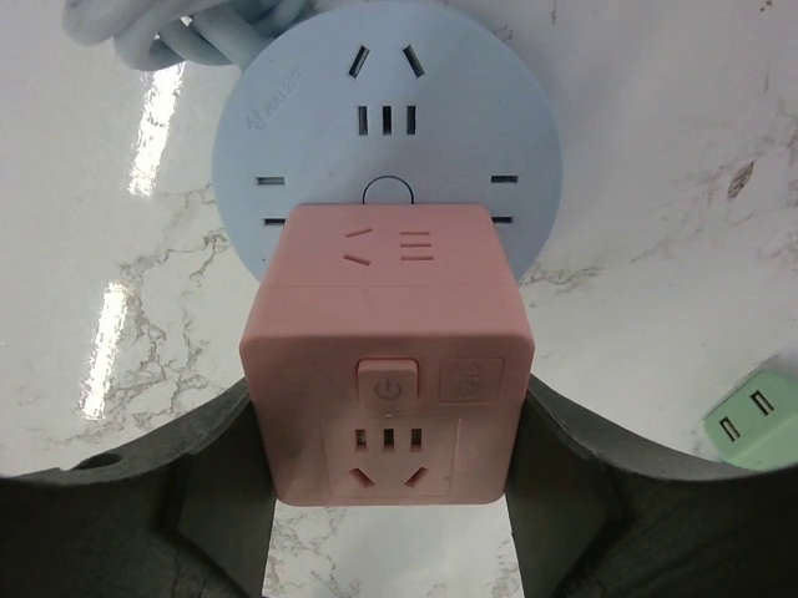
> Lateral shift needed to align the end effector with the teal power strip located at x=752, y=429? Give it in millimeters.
right: 154
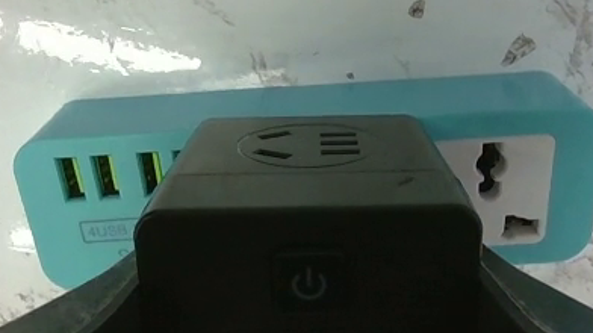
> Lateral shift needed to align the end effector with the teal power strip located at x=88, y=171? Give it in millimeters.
left: 59
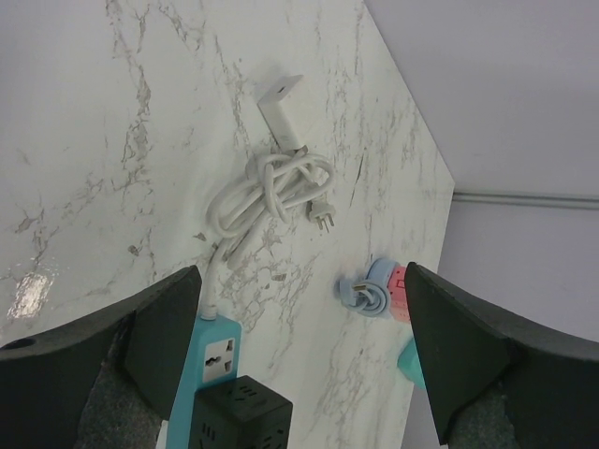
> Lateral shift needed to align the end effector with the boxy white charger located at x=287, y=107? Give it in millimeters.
left: 15
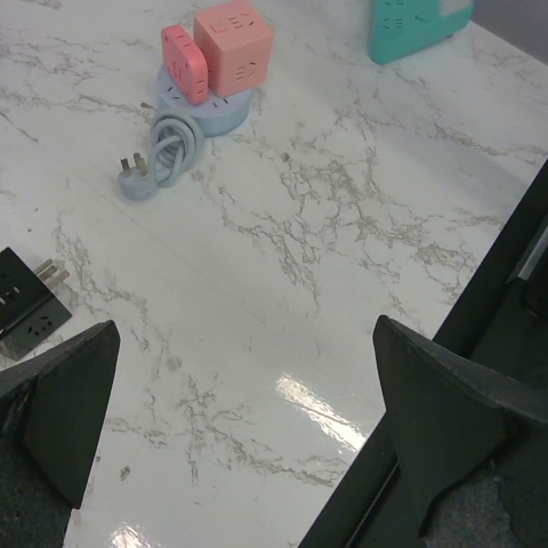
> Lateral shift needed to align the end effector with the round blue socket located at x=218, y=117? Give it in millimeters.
left: 30
